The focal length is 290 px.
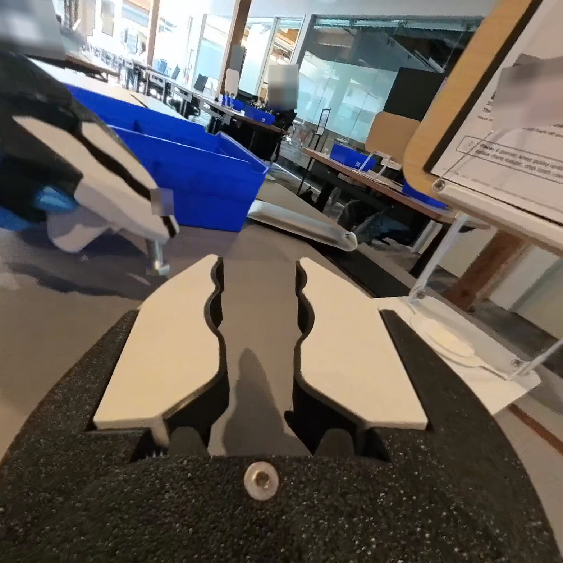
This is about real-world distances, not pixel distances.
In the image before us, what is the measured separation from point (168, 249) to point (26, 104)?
0.606 ft

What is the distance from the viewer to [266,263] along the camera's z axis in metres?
0.381

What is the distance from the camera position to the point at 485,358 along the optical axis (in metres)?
0.364

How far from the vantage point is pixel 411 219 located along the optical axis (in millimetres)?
1677

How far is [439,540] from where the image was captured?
0.143 feet

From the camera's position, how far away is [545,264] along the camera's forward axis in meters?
2.933

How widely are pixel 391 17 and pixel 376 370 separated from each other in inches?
214.31

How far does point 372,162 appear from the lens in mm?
2272

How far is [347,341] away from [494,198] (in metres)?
0.305

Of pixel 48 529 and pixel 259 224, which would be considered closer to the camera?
pixel 48 529

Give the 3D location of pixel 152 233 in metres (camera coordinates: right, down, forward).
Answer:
(-0.081, -0.030, 0.175)

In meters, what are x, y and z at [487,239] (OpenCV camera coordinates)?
(2.230, -0.465, 3.322)

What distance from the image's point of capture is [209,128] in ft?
12.592

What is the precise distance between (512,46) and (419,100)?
65.75 inches

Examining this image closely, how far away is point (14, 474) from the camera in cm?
5.0

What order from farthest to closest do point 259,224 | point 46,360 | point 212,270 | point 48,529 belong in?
point 259,224 → point 46,360 → point 212,270 → point 48,529

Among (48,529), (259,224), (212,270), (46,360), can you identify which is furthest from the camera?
(259,224)

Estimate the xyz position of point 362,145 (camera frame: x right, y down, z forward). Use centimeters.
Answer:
(122.2, -208.7, 452.2)

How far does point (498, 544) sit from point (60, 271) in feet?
0.950

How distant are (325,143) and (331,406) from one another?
5.563m

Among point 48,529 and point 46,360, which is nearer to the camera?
point 48,529

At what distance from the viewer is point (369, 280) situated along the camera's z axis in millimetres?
454

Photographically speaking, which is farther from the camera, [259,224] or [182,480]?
[259,224]
